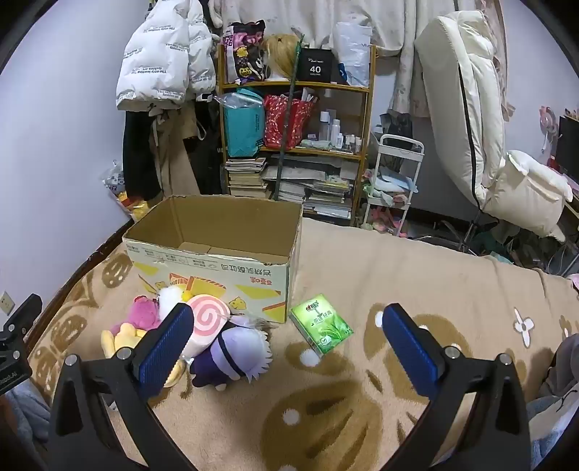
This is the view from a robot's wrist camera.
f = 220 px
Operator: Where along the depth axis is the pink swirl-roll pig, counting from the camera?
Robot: roughly 24.2 centimeters
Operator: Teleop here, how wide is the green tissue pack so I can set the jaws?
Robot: roughly 5.4 centimeters
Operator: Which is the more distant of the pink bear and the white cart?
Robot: the white cart
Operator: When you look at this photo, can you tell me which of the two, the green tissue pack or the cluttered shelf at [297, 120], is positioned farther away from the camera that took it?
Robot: the cluttered shelf
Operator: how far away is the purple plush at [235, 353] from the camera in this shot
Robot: roughly 21.9 centimeters
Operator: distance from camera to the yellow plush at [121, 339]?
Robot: roughly 18.8 centimeters
